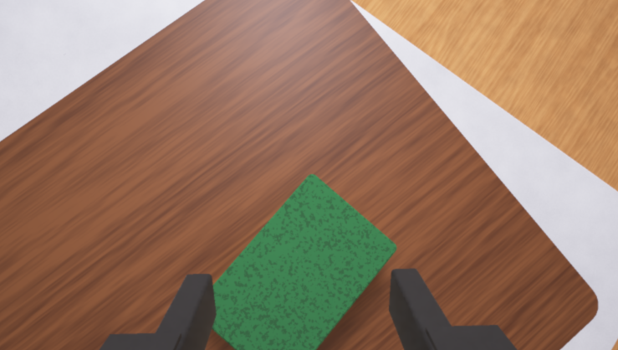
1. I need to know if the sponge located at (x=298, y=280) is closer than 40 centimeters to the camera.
yes
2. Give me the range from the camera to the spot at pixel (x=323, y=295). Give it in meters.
approx. 0.196 meters
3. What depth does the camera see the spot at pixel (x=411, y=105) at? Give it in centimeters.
approx. 25.2 centimeters
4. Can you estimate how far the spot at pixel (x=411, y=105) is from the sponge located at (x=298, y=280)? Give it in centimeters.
approx. 14.6 centimeters
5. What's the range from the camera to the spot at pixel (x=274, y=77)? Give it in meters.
approx. 0.246 meters
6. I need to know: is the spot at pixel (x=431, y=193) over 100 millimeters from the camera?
yes
